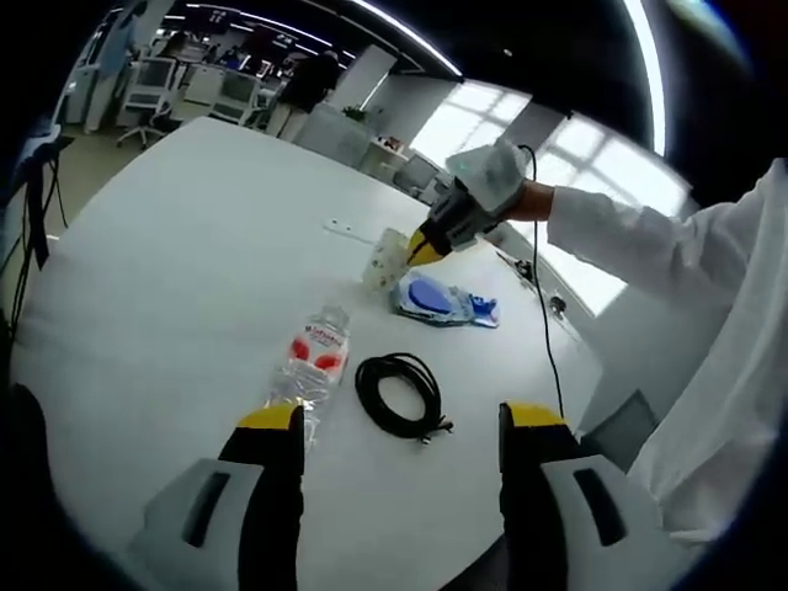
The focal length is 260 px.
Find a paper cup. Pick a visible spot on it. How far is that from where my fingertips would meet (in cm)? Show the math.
Where the fingertips would meet: at (396, 393), depth ≈ 12.4 cm
Paper cup: at (387, 267), depth ≈ 36.1 cm
Ahead = object depth - fingertip depth = 36.1 - 12.4 = 23.7 cm
Right of the fingertips ≈ -1.8 cm
Down from the fingertips ≈ -8.6 cm
Total distance = √(ahead² + right² + down²) = √(23.7² + (-1.8)² + (-8.6)²) = 25.3 cm
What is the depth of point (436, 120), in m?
3.870
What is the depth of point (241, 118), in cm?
168.0
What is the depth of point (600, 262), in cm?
27.6
